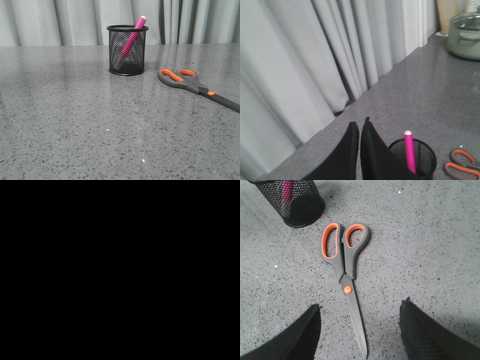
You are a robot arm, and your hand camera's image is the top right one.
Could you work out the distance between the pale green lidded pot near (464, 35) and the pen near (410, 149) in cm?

That's roughly 53.9 centimetres.

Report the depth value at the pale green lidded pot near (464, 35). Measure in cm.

About 69.0 centimetres from the camera.

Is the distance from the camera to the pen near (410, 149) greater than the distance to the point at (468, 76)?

no

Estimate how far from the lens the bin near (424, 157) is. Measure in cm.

Roughly 36.9 centimetres from the viewpoint.

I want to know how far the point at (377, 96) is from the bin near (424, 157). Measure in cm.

31.2 centimetres or so.

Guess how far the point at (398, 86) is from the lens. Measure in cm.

The camera is 68.4 centimetres from the point at (398, 86).

